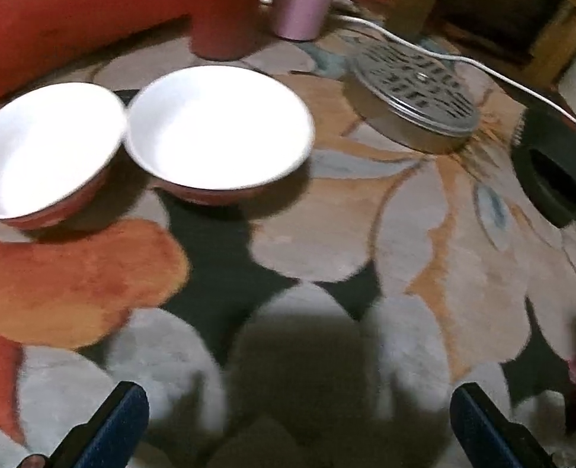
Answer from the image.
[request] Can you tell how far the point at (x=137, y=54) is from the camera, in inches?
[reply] 11.9 inches
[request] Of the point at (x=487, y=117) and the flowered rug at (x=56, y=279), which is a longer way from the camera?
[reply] the point at (x=487, y=117)
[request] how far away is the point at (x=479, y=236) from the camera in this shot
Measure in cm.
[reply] 27.2 centimetres
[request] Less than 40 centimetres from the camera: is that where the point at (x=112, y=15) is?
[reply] yes
